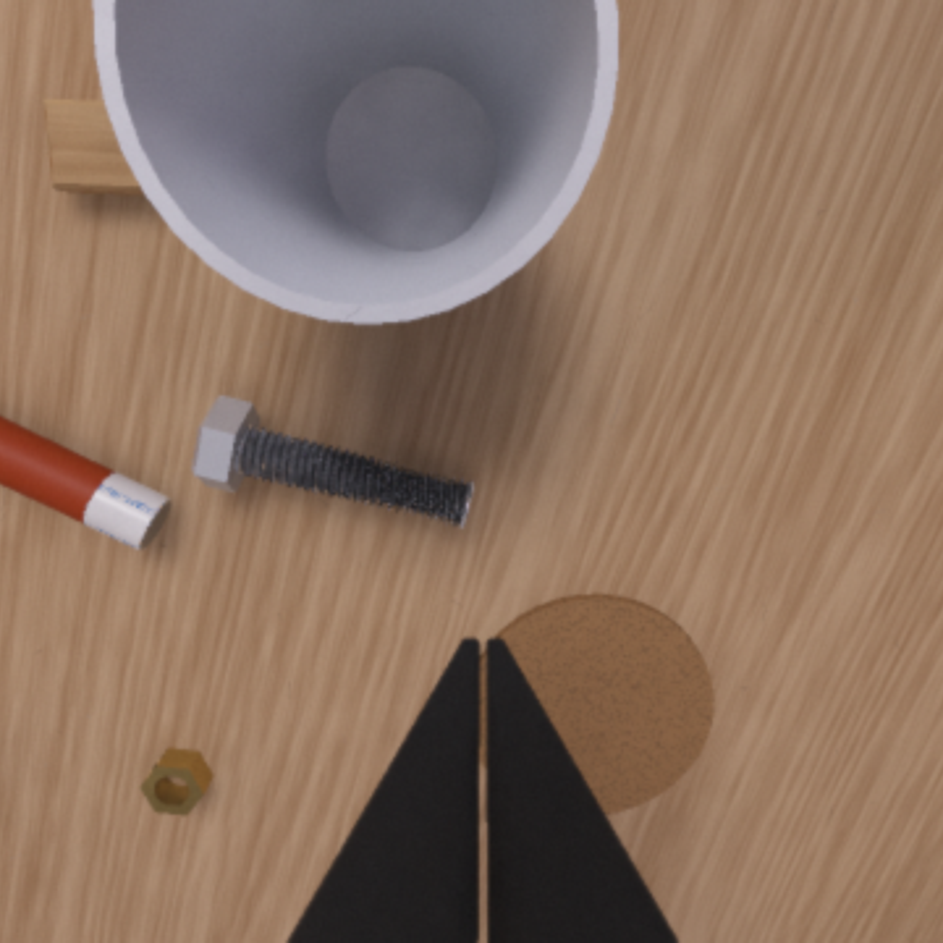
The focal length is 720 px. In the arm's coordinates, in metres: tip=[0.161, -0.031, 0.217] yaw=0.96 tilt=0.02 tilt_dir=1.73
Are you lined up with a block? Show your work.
Block: pixel (87, 150)
Where the gripper would land: (476, 468)
Error right in the image ≈ -0.105 m
Error up in the image ≈ 0.092 m
Image right, in the arm's axes = (cos(yaw), sin(yaw)) = (cos(0.96), sin(0.96)) = (0.574, 0.819)
Image up, in the arm's axes = (-sin(yaw), cos(yaw)) = (-0.819, 0.574)
Move = error right * image right + error up * image up = -0.105 * (0.574, 0.819) + 0.092 * (-0.819, 0.574) = (-0.136, -0.033) m
New position = tip + move = (0.161, -0.031) + (-0.136, -0.033) = (0.025, -0.064) m
Length of the move = sqrt((-0.136)^2 + (-0.033)^2) = 0.140 m
Lined up (within 0.02 m)? 0.140 >= 0.02, so no
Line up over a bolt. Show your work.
Bolt: pixel (313, 467)
Where the gripper would land: (476, 468)
Error right in the image ≈ -0.049 m
Error up in the image ≈ 0.005 m
Image right, in the arm's axes = (cos(yaw), sin(yaw)) = (cos(0.96), sin(0.96)) = (0.574, 0.819)
Image up, in the arm's axes = (-sin(yaw), cos(yaw)) = (-0.819, 0.574)
Move = error right * image right + error up * image up = -0.049 * (0.574, 0.819) + 0.005 * (-0.819, 0.574) = (-0.032, -0.037) m
New position = tip + move = (0.161, -0.031) + (-0.032, -0.037) = (0.129, -0.068) m
Length of the move = sqrt((-0.032)^2 + (-0.037)^2) = 0.049 m
Already lined up (within 0.02 m)? 0.049 >= 0.02, so no
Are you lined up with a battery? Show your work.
Battery: pixel (51, 475)
Where the gripper would land: (476, 468)
Error right in the image ≈ -0.127 m
Error up in the image ≈ 0.003 m
Image right, in the arm's axes = (cos(yaw), sin(yaw)) = (cos(0.96), sin(0.96)) = (0.574, 0.819)
Image up, in the arm's axes = (-sin(yaw), cos(yaw)) = (-0.819, 0.574)
Move = error right * image right + error up * image up = -0.127 * (0.574, 0.819) + 0.003 * (-0.819, 0.574) = (-0.075, -0.102) m
New position = tip + move = (0.161, -0.031) + (-0.075, -0.102) = (0.086, -0.133) m
Length of the move = sqrt((-0.075)^2 + (-0.102)^2) = 0.127 m
Lined up (within 0.02 m)? 0.127 >= 0.02, so no
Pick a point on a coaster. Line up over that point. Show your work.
Coaster: pixel (614, 692)
Where the gripper would land: (476, 468)
Error right in the image ≈ 0.048 m
Error up in the image ≈ -0.079 m
Image right, in the arm's axes = (cos(yaw), sin(yaw)) = (cos(0.96), sin(0.96)) = (0.574, 0.819)
Image up, in the arm's axes = (-sin(yaw), cos(yaw)) = (-0.819, 0.574)
Move = error right * image right + error up * image up = 0.048 * (0.574, 0.819) + (-0.079) * (-0.819, 0.574) = (0.092, -0.006) m
New position = tip + move = (0.161, -0.031) + (0.092, -0.006) = (0.253, -0.037) m
Length of the move = sqrt(0.092^2 + (-0.006)^2) = 0.092 m
Already lined up (within 0.02 m)? 0.092 >= 0.02, so no
